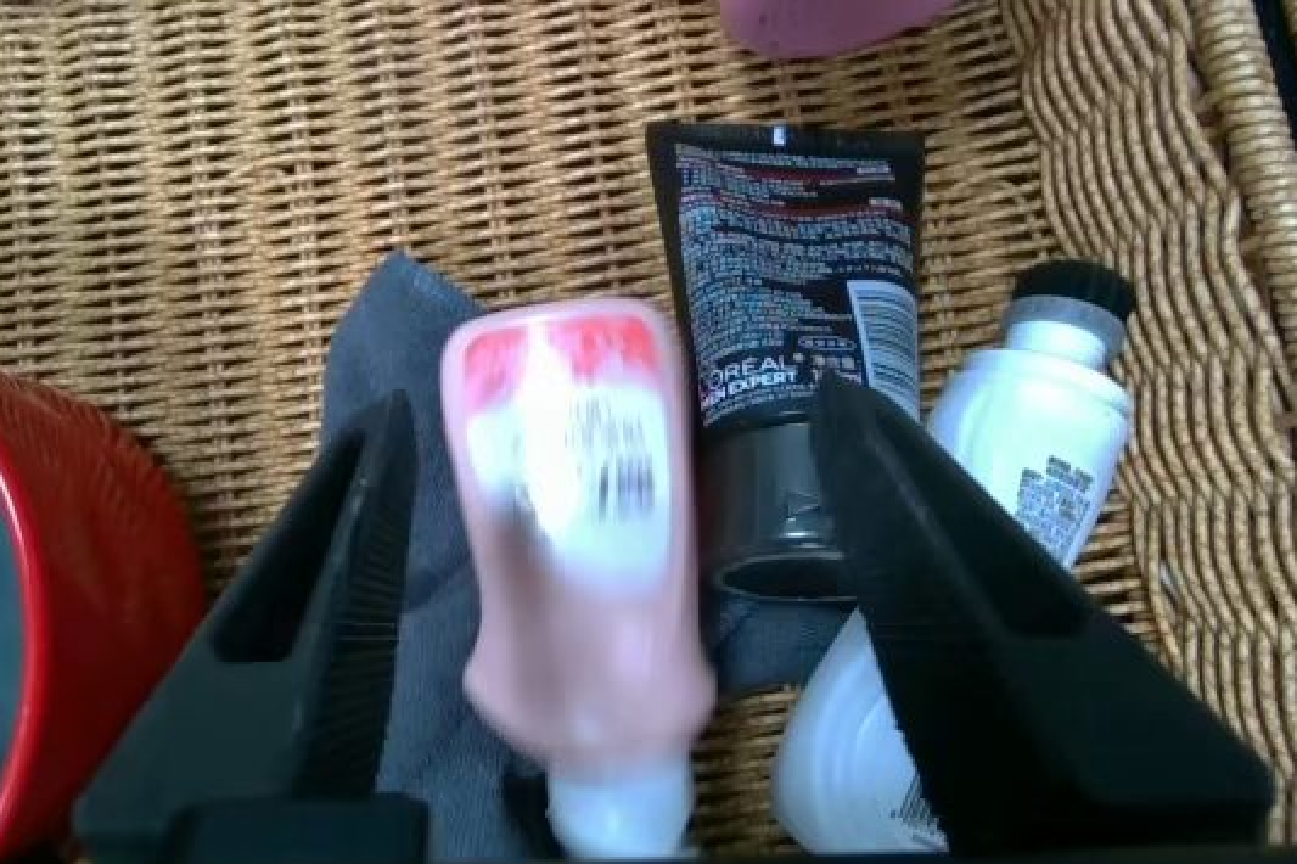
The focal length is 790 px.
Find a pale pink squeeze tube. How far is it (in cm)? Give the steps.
Position in the image: (590, 682)
Endpoints: (481, 591), (694, 572)
Apparent size = sqrt((694 - 481)^2 + (591 - 572)^2) = 214 px
Real size ≈ 4.1 cm
Distance from the camera = focal length * real size / apparent size = 790 * 4.1 / 214 = 15.1 cm
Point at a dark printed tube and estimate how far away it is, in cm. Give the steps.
Position in the image: (789, 203)
Endpoints: (776, 594), (786, 127)
Apparent size = sqrt((786 - 776)^2 + (594 - 127)^2) = 467 px
Real size ≈ 10.9 cm
Distance from the camera = focal length * real size / apparent size = 790 * 10.9 / 467 = 18.4 cm
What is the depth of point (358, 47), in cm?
23.4
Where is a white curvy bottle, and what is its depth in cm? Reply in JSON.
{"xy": [1032, 414], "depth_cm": 17.2}
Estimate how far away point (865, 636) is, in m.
0.17
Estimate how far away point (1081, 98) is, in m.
0.20
